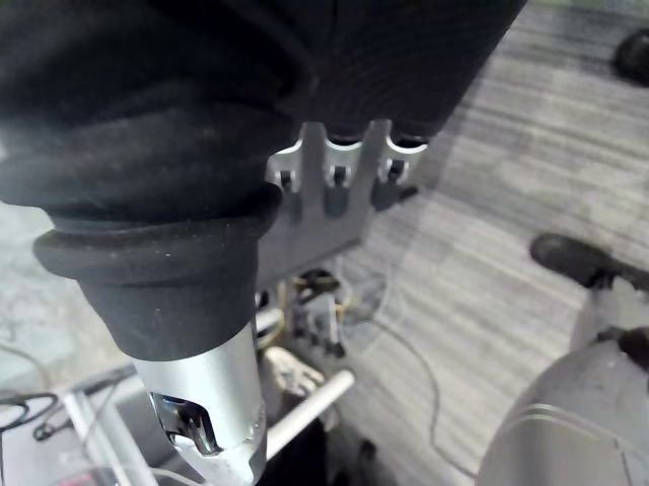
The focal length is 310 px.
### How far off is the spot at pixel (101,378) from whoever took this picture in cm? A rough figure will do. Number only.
90

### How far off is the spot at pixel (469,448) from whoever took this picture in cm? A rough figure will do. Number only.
82

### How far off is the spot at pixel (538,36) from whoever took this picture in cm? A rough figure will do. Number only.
47

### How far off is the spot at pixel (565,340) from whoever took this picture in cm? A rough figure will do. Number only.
59

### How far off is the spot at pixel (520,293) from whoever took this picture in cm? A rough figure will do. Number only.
61

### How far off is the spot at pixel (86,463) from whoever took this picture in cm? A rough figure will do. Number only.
76

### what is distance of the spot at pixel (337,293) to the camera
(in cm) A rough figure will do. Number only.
98

